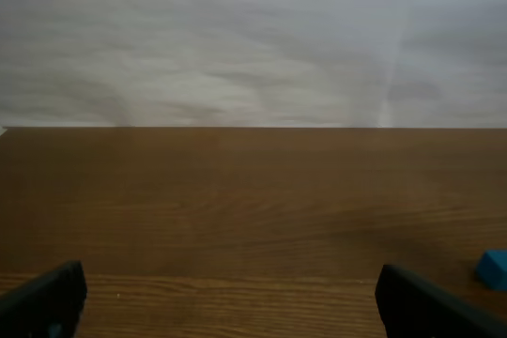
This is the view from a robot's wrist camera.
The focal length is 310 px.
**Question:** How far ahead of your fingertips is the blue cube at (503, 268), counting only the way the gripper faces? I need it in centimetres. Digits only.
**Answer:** 15.4

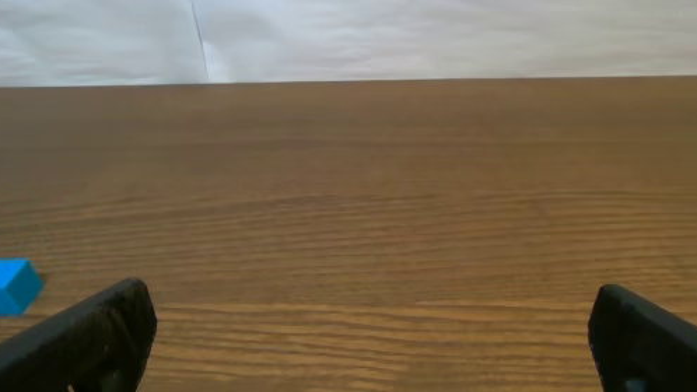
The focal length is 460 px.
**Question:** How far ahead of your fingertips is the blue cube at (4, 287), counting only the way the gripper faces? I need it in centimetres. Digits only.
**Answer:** 14.8

